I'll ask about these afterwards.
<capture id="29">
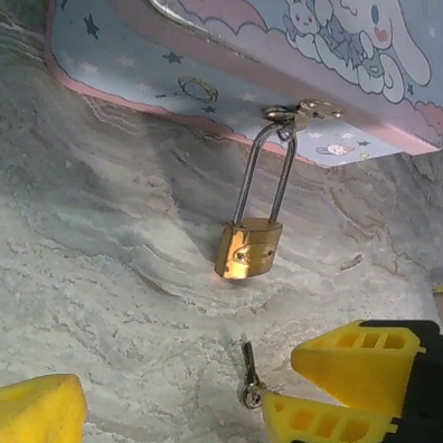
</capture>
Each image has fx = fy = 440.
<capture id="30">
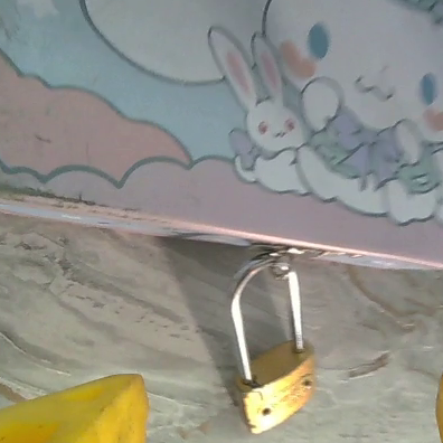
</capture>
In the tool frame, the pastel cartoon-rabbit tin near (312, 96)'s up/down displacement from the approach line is 5.7 cm up.
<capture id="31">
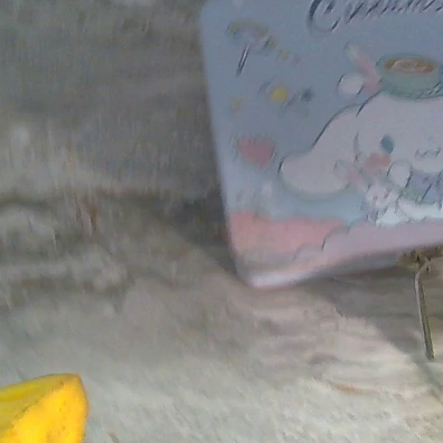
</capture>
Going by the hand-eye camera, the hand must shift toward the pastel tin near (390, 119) up.
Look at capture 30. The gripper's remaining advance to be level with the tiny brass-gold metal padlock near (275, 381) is 4.2 cm.
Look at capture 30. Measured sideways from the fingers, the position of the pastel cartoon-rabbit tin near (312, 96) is 0.5 cm to the right.
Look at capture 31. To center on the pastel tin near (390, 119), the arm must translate right.
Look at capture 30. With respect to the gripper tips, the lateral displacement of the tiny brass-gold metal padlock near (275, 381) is 0.5 cm to the left.
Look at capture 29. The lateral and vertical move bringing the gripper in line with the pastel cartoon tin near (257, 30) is 1.0 cm to the left and 7.0 cm up.
